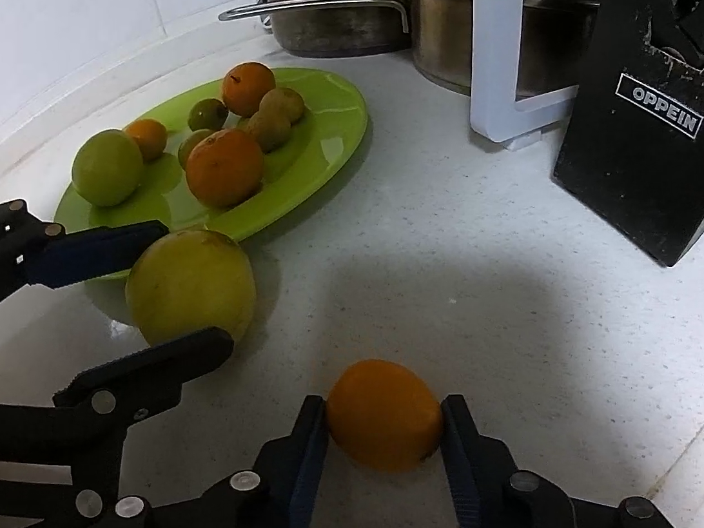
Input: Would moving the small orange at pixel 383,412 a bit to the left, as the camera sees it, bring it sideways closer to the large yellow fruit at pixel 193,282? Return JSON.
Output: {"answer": "yes"}
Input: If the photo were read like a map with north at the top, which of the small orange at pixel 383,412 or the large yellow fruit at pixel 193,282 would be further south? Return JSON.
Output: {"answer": "the small orange"}
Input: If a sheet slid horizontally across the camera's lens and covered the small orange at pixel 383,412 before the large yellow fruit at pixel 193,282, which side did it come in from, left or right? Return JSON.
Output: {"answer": "right"}
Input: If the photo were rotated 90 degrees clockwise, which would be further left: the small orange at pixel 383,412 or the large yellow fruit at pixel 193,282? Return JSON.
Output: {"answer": "the small orange"}
